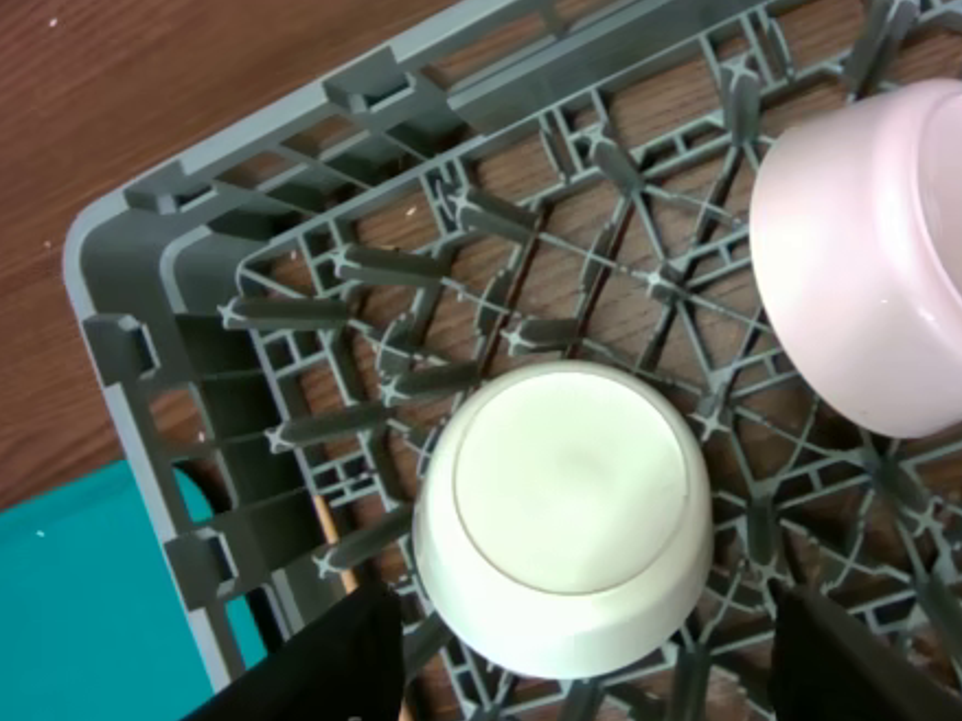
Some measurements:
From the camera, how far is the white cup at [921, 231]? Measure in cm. 19.0 cm.
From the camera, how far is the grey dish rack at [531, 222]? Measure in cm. 31.8 cm.
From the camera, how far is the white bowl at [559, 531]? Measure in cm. 23.5 cm.
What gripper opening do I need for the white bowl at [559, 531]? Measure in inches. 4.0 in.
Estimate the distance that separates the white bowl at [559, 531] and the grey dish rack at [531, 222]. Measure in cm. 14.5 cm.
